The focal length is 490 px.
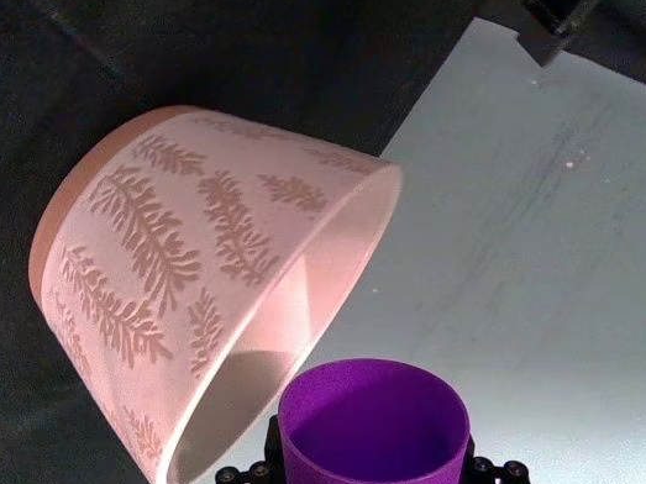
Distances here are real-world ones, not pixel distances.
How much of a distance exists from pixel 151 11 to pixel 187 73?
0.030 metres

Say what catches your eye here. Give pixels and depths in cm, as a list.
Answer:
- cup (373,440): 16.1 cm
- leaf-patterned bowl wall (174,264): 12.6 cm

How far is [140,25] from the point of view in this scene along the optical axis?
0.467ft

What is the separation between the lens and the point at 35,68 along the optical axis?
0.123m

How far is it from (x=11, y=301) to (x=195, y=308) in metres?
0.084

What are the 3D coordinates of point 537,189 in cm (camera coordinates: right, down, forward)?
(32.5, -7.9, 72.8)

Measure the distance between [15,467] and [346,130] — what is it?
27.0 cm

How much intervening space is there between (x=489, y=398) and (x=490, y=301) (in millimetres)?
139

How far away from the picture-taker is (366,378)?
161mm

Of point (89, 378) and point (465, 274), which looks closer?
point (89, 378)

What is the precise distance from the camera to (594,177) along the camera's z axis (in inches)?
28.29

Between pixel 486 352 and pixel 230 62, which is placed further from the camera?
pixel 486 352

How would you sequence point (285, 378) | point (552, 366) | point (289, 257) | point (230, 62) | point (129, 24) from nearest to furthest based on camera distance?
point (289, 257) → point (129, 24) → point (230, 62) → point (285, 378) → point (552, 366)

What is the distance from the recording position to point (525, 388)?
0.687 meters

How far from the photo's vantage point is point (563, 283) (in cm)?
70.2

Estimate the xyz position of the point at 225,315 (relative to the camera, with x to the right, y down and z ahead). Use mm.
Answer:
(-23, 18, 117)

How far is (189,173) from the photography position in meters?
0.140

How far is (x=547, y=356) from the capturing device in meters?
0.690
